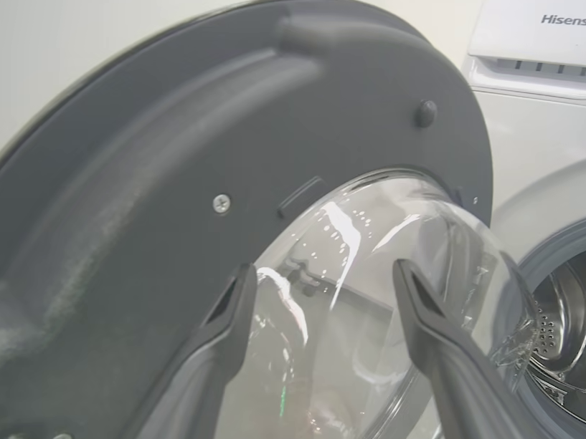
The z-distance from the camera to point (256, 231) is 15.1 cm.
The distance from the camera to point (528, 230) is 39.8 cm.
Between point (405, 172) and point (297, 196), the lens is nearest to point (297, 196).
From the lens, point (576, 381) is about 42.9 cm away.
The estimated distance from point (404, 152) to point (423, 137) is 1.9 cm.
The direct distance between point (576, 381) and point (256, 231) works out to 52.7 cm.
